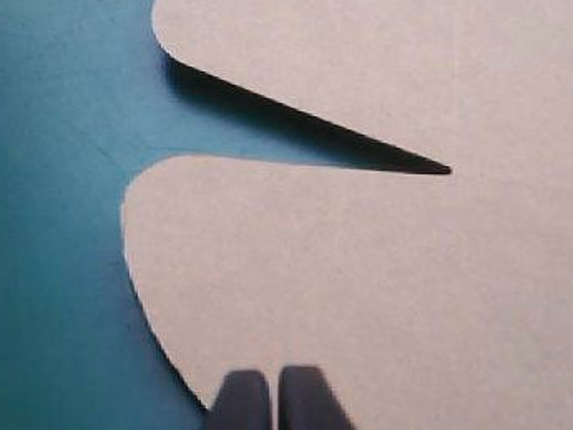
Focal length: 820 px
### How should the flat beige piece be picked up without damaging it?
Grip it gently by an edge and lift it slowly so that it doesn't bend or tear.

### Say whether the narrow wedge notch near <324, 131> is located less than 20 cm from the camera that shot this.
no

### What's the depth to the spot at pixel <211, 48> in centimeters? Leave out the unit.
26.8

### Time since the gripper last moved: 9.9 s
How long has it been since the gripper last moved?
9.9 seconds

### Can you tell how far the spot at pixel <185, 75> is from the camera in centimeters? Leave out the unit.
26.4

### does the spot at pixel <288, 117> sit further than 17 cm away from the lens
yes

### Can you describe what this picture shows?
A flat beige sheet, which looks like cardboard, with rounded corners and a wedge-shaped notch lies over a blue-green surface, with two dark gripper fingertips at the bottom edge.

